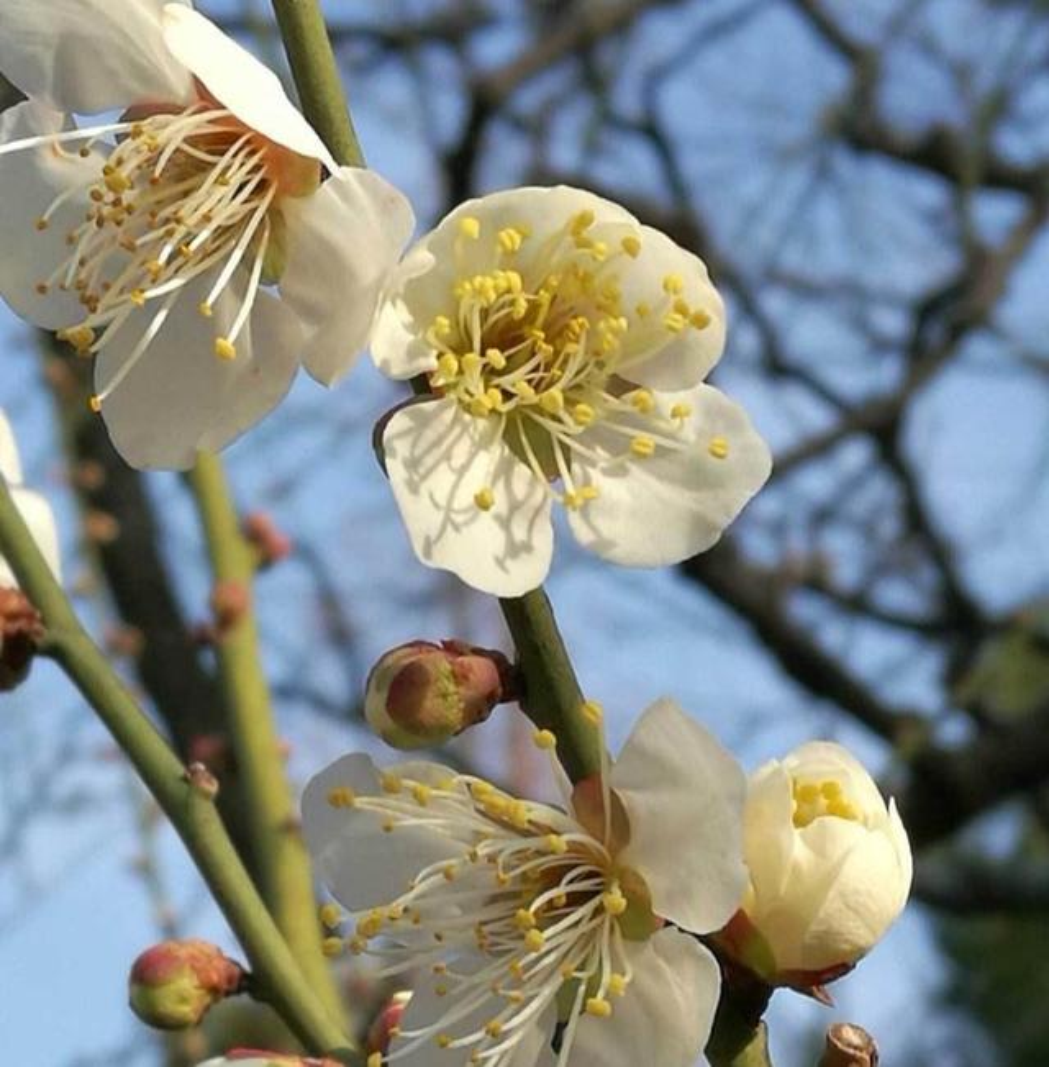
Q: Need depth of the white plum blossom at pixel x=559, y=390 from the camera.
A: 16.7 centimeters
Q: Which has the larger depth value, the green stem at pixel x=259, y=738 or the white petal at pixel x=682, y=817?
A: the green stem
Q: what length is the white petal at pixel x=682, y=817
A: 1.3 centimeters
